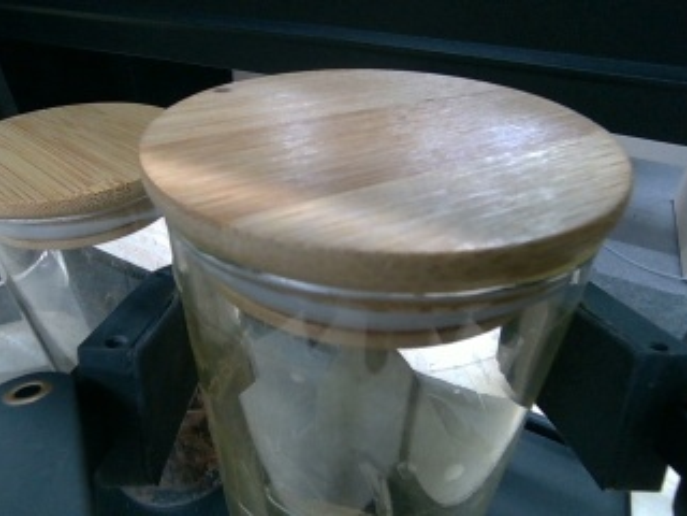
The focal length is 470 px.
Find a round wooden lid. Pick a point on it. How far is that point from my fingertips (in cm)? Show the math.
Where the fingertips would meet: pixel (351, 285), depth ≈ 11.2 cm
Round wooden lid: pixel (368, 179), depth ≈ 4.8 cm
Ahead = object depth − fingertip depth = 4.8 − 11.2 = -6.4 cm
Right of the fingertips ≈ -0.3 cm
Down from the fingertips ≈ -1.5 cm
Distance = √(ahead² + right² + down²) = √((-6.4)² + (-0.3)² + (-1.5)²) = 6.6 cm
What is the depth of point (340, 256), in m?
0.04
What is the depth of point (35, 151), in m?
0.13
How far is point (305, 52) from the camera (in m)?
0.18
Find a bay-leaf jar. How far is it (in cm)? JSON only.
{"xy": [39, 175], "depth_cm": 11.6}
